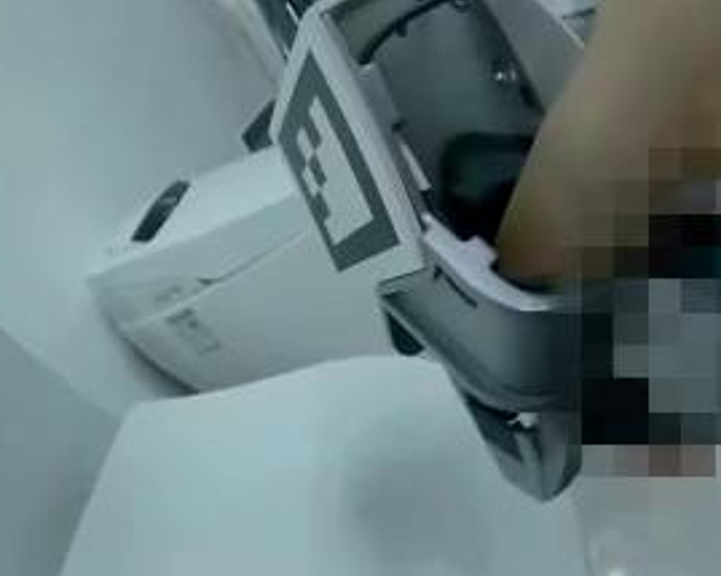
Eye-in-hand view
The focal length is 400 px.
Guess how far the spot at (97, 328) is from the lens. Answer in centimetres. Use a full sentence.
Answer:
The distance between the lens and the spot at (97, 328) is 74.5 cm.
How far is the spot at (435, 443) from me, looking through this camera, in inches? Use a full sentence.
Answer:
Looking through the camera, the spot at (435, 443) is about 10.6 in away.
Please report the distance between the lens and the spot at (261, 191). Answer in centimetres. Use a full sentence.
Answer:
The camera sees the spot at (261, 191) at a depth of 68.9 cm.
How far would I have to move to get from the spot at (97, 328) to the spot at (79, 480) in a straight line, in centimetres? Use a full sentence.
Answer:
distance from the spot at (97, 328) to the spot at (79, 480) is roughly 50.1 cm
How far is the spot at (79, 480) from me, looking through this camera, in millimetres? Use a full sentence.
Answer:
The camera sees the spot at (79, 480) at a depth of 327 mm.
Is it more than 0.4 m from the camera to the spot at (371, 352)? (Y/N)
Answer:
Y
